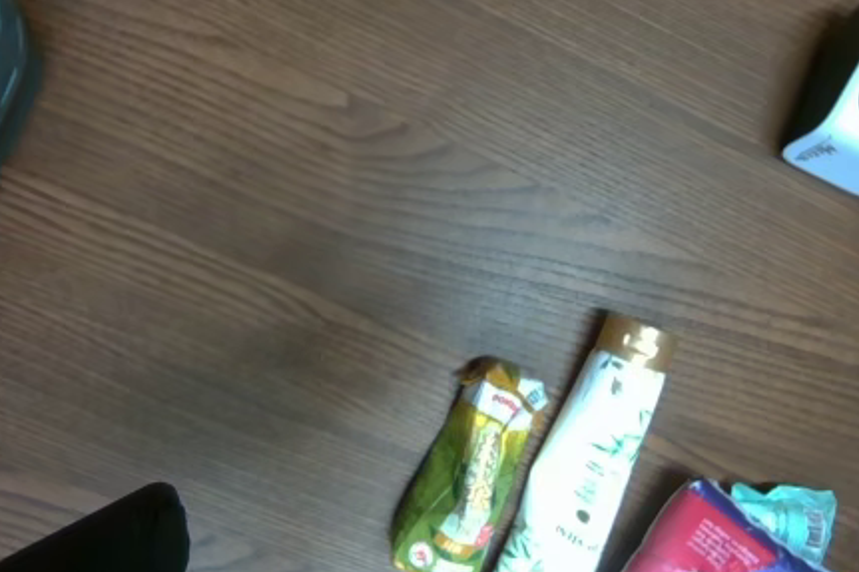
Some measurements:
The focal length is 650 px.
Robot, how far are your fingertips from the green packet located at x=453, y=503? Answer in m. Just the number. 0.305
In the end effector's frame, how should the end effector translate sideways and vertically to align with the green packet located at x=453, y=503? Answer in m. left: 0.037, then down: 0.209
